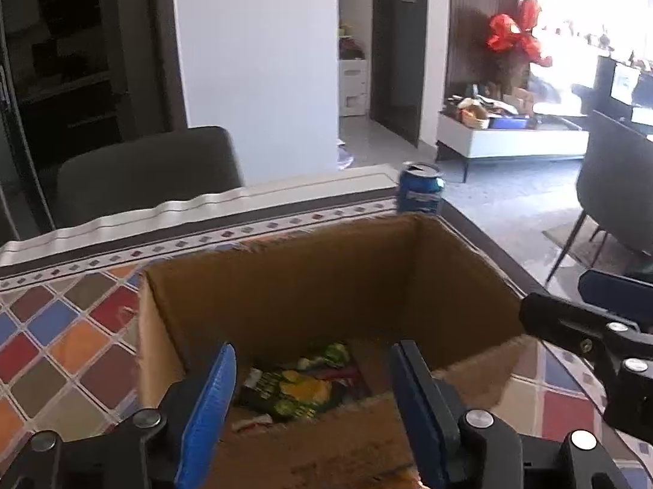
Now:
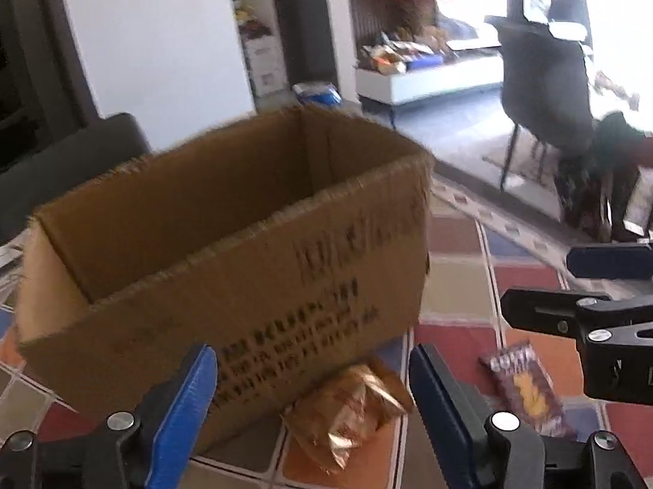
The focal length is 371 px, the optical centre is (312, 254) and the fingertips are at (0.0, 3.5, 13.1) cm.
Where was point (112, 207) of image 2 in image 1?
[226, 278]
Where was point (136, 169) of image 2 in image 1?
[257, 249]
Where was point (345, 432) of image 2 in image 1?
out of view
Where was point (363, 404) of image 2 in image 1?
out of view
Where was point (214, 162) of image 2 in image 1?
[333, 256]
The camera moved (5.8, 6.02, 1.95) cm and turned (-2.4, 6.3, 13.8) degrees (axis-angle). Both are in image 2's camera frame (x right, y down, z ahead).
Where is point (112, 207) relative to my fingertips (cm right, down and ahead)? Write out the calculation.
Match in image 1: (226, 278)
Lens distortion: too large to triangulate
Depth by eye ≈ 24.3 cm
Right of the camera ≈ -14.7 cm
Down from the camera ≈ -3.5 cm
Offset = (right, down, depth) − fingertips = (-14.7, -3.5, 24.3) − (0.0, 3.5, 13.1) = (-14.7, -7.0, 11.2) cm
Is that point where the fingertips would close? no
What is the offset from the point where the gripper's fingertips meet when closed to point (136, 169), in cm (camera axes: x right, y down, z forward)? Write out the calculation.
Match in image 1: (257, 249)
Lens distortion: too large to triangulate
Depth by eye ≈ 24.2 cm
Right of the camera ≈ -12.7 cm
Down from the camera ≈ -6.2 cm
Offset = (right, down, depth) − fingertips = (-12.7, -6.2, 24.2) − (0.0, 3.5, 13.1) = (-12.7, -9.7, 11.1) cm
Is that point where the fingertips would close? no
